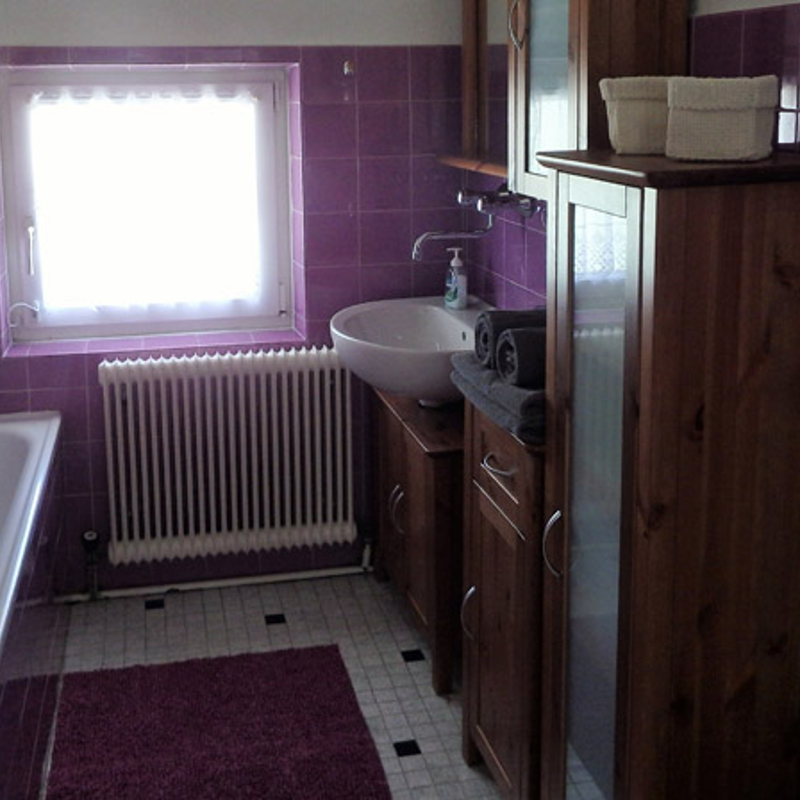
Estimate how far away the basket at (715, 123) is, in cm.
142.2
